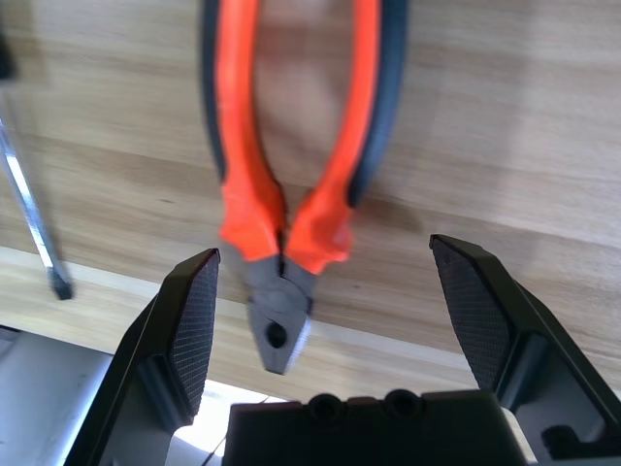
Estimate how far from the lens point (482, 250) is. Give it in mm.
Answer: 108 mm
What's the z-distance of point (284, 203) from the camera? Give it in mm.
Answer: 134 mm
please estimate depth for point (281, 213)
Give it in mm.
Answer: 131 mm
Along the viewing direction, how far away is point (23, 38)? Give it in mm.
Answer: 131 mm
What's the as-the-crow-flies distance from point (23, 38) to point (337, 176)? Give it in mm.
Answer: 120 mm
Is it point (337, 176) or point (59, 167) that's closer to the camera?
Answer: point (337, 176)
